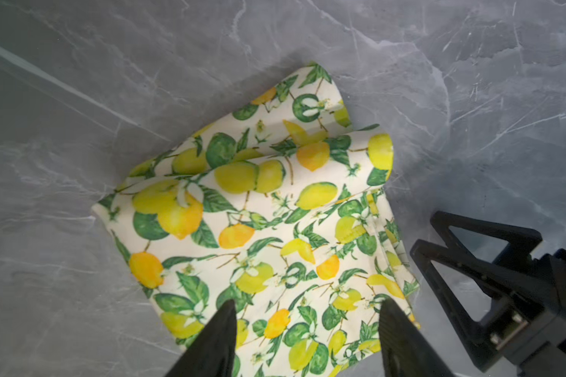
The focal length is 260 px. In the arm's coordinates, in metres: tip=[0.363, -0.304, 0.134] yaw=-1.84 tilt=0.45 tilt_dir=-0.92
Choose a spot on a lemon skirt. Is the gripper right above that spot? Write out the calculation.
Lemon skirt: pixel (252, 218)
Going straight down, the gripper lands at: (273, 236)
Offset right in the picture ≈ -0.016 m
Offset up in the picture ≈ 0.020 m
Picture right, in the arm's axes = (cos(yaw), sin(yaw)) = (cos(-1.84), sin(-1.84)) = (-0.266, -0.964)
Picture up, in the arm's axes = (-sin(yaw), cos(yaw)) = (0.964, -0.266)
Move = offset right * picture right + offset up * picture up = -0.016 * (-0.266, -0.964) + 0.020 * (0.964, -0.266) = (0.024, 0.010) m
Goal = tip + move = (0.363, -0.304) + (0.024, 0.010) = (0.387, -0.294) m
Length of the move = sqrt(0.024^2 + 0.010^2) = 0.026 m
Lined up (within 0.02 m)? 0.026 >= 0.02, so no
